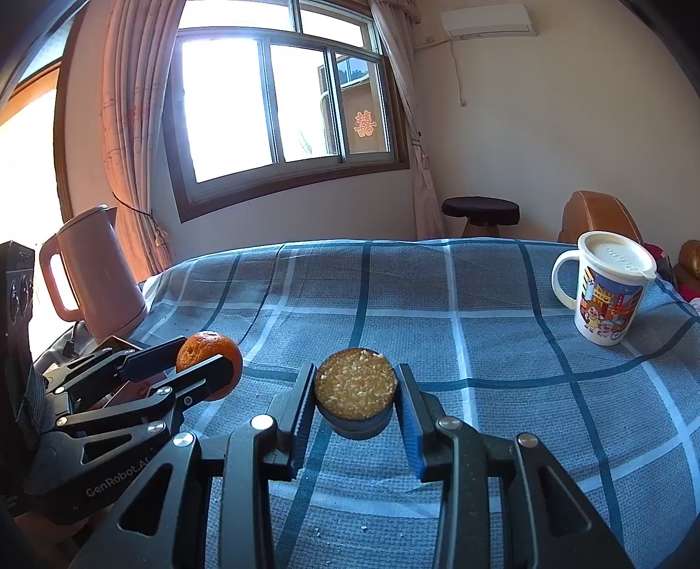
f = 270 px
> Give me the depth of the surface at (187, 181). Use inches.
37.9 inches
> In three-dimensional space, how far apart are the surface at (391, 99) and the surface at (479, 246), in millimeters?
2161 millimeters
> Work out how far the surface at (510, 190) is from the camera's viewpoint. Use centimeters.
183.8 centimeters
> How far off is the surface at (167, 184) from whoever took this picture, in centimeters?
86.8 centimeters
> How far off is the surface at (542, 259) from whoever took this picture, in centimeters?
27.6 centimeters
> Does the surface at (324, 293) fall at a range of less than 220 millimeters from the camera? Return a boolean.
false
